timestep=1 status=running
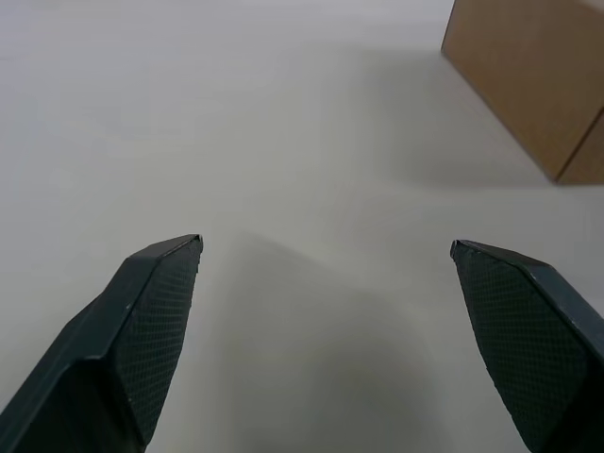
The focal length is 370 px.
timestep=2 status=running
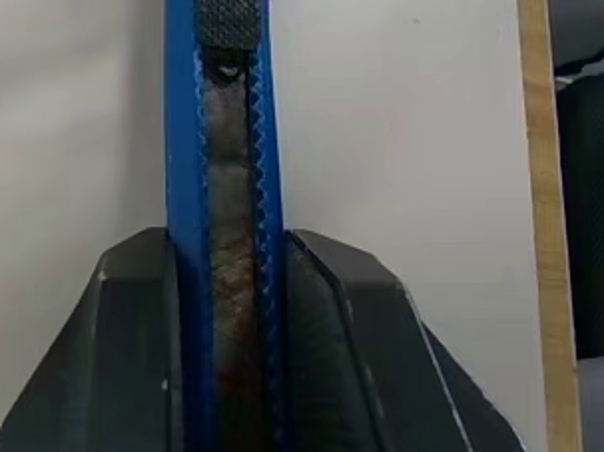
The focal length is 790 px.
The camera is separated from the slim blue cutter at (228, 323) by 89 millimeters.
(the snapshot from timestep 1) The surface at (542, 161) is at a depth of 187 millimeters.
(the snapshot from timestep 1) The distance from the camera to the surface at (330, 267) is 131 millimeters.
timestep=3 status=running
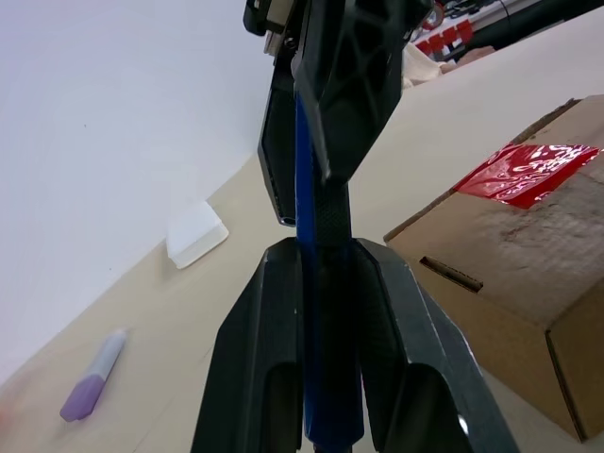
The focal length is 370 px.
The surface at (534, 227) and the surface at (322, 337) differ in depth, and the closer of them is the surface at (322, 337).
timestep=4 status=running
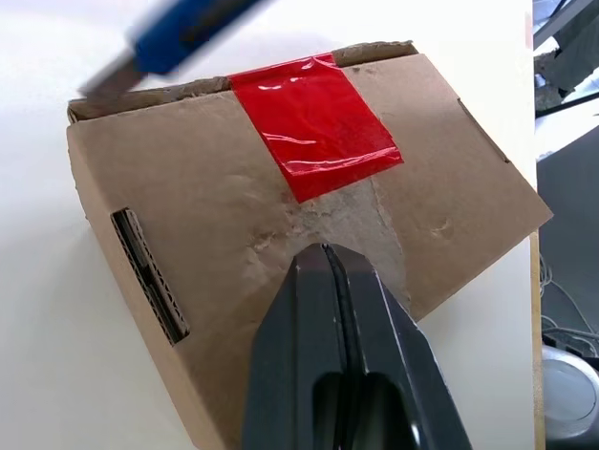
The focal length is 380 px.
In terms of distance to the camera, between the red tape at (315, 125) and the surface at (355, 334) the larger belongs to the red tape at (315, 125).
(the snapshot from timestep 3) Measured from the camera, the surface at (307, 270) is 83 millimeters away.
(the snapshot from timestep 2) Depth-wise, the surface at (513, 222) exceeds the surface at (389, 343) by 54 millimeters.
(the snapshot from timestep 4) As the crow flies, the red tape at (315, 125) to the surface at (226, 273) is 60 millimeters.
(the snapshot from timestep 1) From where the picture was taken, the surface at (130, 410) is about 60 millimeters away.
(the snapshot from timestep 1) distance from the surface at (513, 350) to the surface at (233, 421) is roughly 66 millimeters
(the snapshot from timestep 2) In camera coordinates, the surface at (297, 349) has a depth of 86 millimeters.
